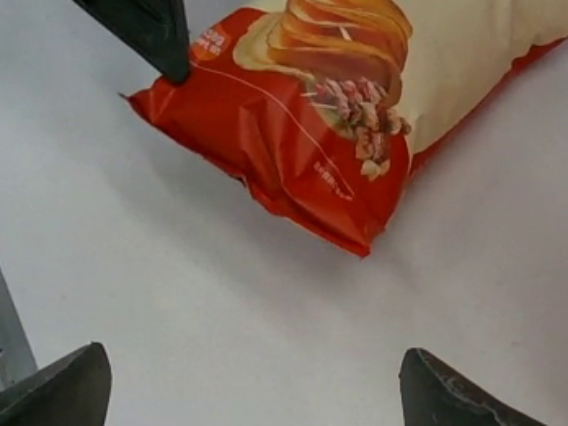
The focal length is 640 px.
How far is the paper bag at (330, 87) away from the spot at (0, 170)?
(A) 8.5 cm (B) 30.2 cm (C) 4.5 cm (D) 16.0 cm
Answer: B
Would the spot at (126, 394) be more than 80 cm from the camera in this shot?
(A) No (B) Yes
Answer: A
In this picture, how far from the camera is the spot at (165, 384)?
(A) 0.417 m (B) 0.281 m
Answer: A
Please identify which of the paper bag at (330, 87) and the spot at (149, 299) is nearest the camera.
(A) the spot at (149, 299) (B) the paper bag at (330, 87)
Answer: B
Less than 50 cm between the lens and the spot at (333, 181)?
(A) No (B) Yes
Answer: B
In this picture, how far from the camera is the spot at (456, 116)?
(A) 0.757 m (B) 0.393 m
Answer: B
